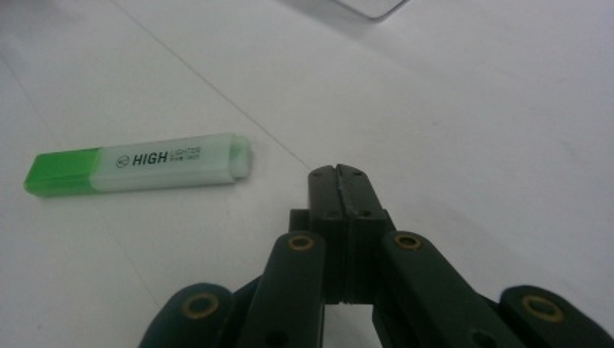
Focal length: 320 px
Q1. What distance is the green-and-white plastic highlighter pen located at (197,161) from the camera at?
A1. Depth: 15.2 centimeters.

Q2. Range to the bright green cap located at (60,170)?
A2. It's 16.4 centimeters away.

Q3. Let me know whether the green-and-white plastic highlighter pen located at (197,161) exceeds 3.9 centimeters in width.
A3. No.

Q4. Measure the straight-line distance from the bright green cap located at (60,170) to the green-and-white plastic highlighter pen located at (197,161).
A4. About 7.8 centimeters apart.

